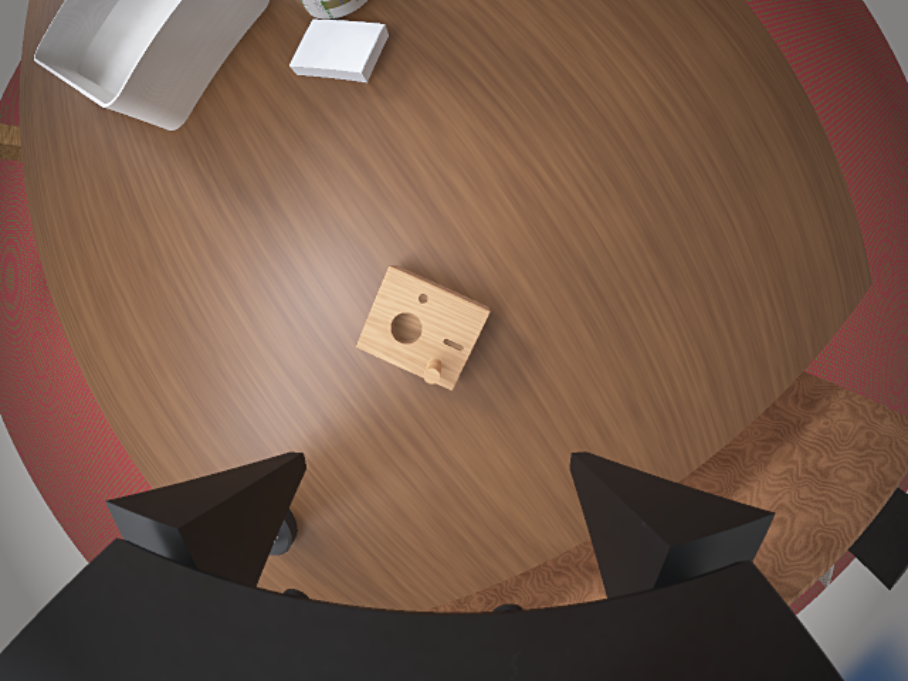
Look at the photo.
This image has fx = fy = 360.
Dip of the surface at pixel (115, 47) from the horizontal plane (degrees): 0
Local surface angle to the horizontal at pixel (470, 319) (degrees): 0
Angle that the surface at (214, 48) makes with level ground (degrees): 90
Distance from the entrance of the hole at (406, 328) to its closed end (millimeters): 15
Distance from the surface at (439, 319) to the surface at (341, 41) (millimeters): 242
